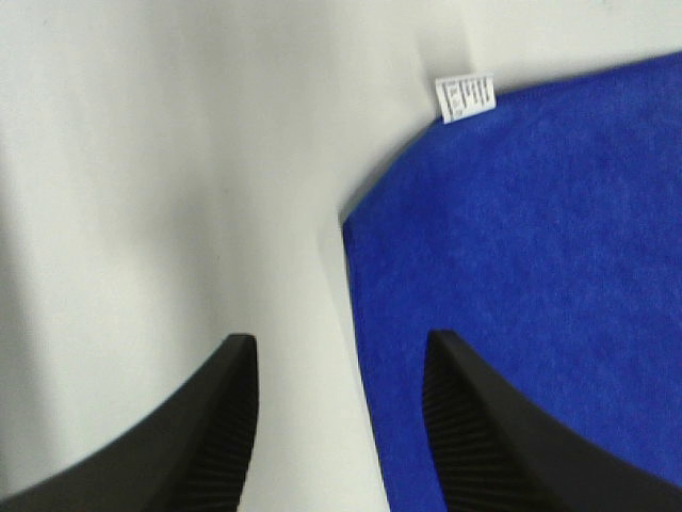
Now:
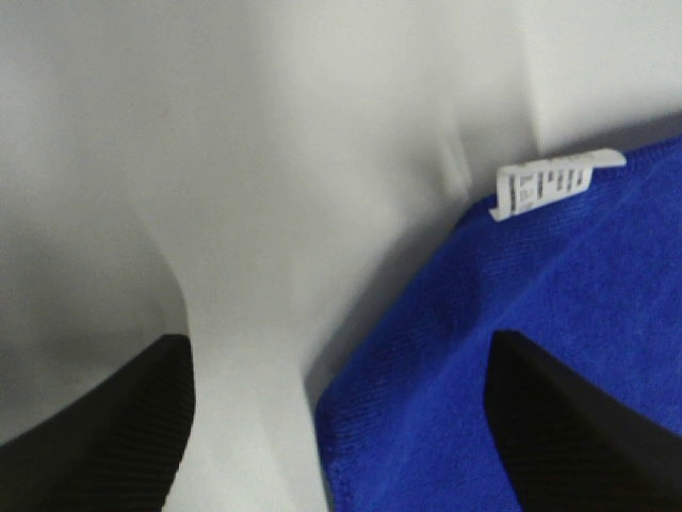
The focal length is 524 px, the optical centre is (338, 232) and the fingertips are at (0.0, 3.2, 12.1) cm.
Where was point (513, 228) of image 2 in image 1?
[453, 128]
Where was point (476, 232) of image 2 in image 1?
[434, 132]
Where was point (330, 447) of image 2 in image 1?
[351, 246]
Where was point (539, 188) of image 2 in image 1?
[463, 99]
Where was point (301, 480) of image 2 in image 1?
[336, 283]
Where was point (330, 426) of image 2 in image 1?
[350, 232]
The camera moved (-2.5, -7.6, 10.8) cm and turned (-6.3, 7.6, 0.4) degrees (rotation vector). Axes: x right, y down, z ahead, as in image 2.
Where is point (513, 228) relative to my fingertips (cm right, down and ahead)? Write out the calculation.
In image 1: (453, 128)
Lens distortion: small
Without the rotation = (453, 128) rotated by (6.3, -7.6, -0.4) degrees = (383, 69)
Parallax in y = 69 - 228 = -159 px
Pixels from centre = 69 - 232 = -163 px
Depth = (focal length · move down - pixels from centre · move ahead) / parallax = (524 · (-7.6) - (-163) · 10.8) / (-159) = (-3982.4 - (-1760.4)) / (-159) = -2222 / (-159) = 14.0 cm
Right of the camera = (x - centre x) · depth / focal length = (513 - 338) · 14.0 / 524 = 4.7 cm
Down from the camera = (y - centre y) · depth / focal length = (228 - 232) · 14.0 / 524 = -0.1 cm
From the fingertips = (right, down, depth) - fingertips = (4.7, -0.1, 14.0) - (0.0, 3.2, 12.1) = (4.7, -3.3, 1.9) cm
Between the fingers? no
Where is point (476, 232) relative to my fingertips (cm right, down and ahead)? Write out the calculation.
In image 1: (434, 132)
Lens distortion: small
Without the rotation = (434, 132) rotated by (6.3, -7.6, -0.4) degrees = (364, 72)
Parallax in y = 72 - 232 = -160 px
Pixels from centre = 72 - 232 = -160 px
Depth = (focal length · move down - pixels from centre · move ahead) / parallax = (524 · (-7.6) - (-160) · 10.8) / (-160) = (-3982.4 - (-1728)) / (-160) = -2254.4 / (-160) = 14.1 cm
Right of the camera = (x - centre x) · depth / focal length = (476 - 338) · 14.1 / 524 = 3.7 cm
Down from the camera = (y - centre y) · depth / focal length = (232 - 232) · 14.1 / 524 = 0.0 cm
From the fingertips = (right, down, depth) - fingertips = (3.7, 0.0, 14.1) - (0.0, 3.2, 12.1) = (3.7, -3.2, 2.0) cm
Between the fingers? no
